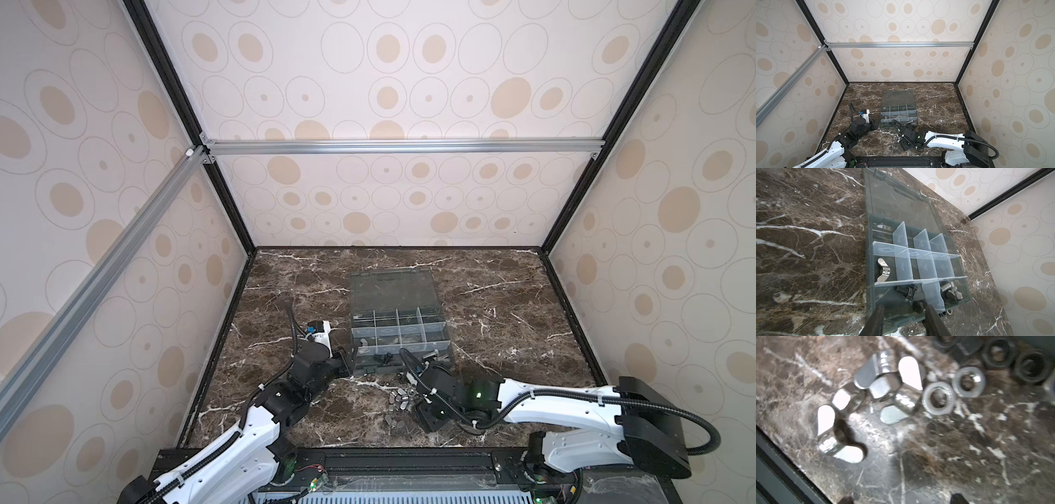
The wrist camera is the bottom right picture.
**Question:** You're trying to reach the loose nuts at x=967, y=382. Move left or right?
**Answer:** right

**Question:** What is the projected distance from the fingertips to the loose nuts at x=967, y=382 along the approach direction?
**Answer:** 59 millimetres

